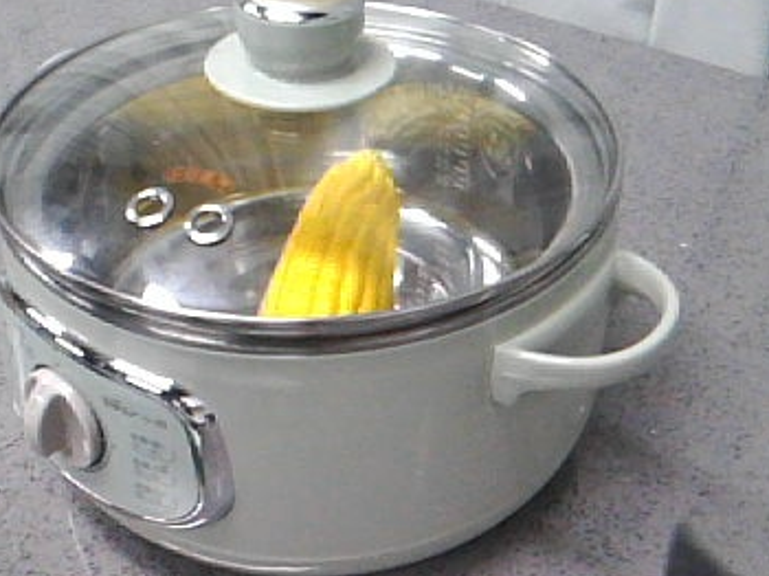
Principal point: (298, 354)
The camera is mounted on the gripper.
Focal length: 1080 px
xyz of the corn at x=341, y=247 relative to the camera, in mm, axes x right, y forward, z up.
(18, 441, 44)
